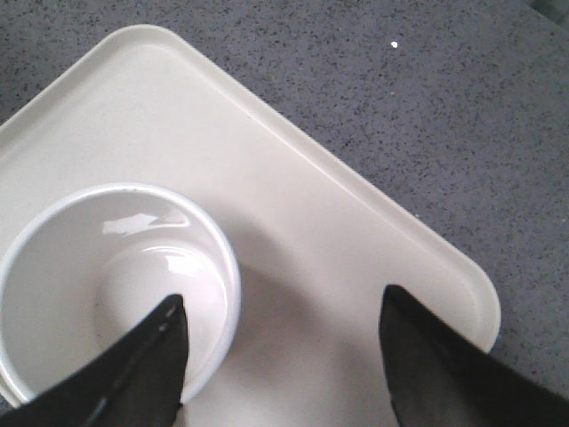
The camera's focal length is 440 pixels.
estimated depth of the spot at x=397, y=328: 100 millimeters
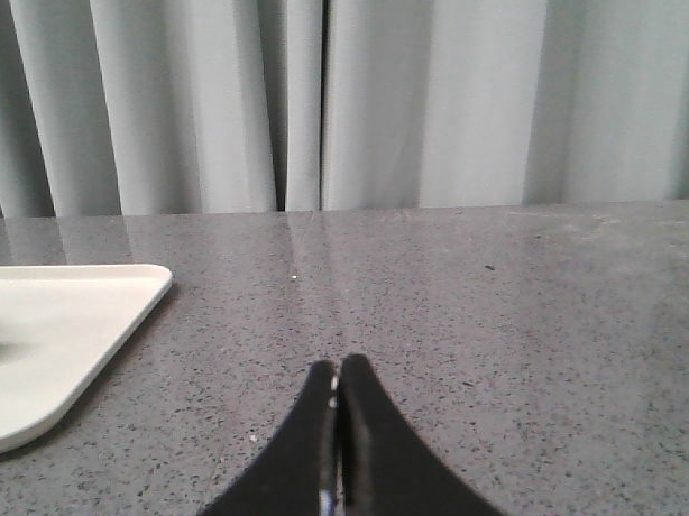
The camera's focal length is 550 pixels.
estimated depth of the spot at x=424, y=172: 671 millimeters
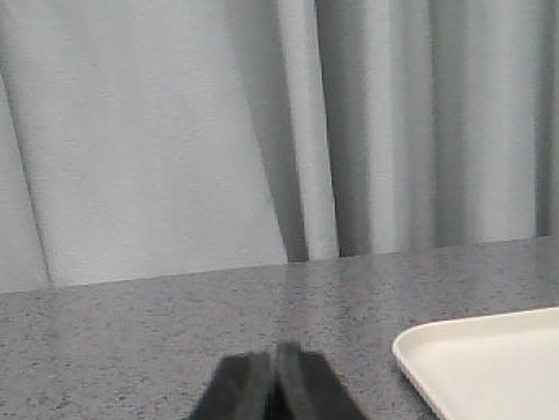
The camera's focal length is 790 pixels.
estimated depth of the spot at x=392, y=223: 677 millimeters
